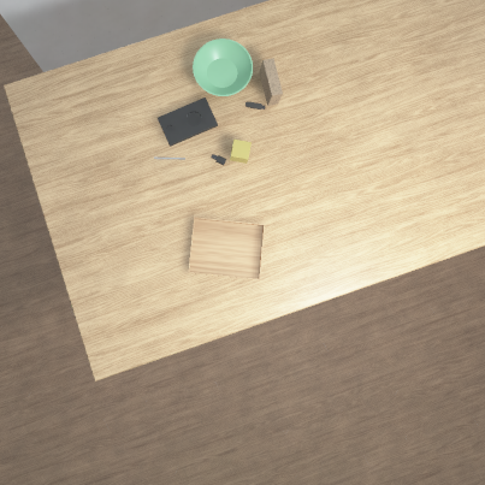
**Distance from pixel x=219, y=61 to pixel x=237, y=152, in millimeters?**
approx. 204 mm

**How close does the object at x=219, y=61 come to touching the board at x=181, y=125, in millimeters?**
approx. 14 mm

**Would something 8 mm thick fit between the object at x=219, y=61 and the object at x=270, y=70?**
yes

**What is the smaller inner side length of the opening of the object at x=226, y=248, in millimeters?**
approx. 106 mm

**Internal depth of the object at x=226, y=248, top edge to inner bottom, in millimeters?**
approx. 14 mm

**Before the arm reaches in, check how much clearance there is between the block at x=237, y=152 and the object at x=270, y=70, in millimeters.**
approx. 94 mm

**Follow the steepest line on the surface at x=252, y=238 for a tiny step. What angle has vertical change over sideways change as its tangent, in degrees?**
approx. 0°

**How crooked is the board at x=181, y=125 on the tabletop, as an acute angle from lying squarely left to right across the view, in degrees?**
approx. 24°

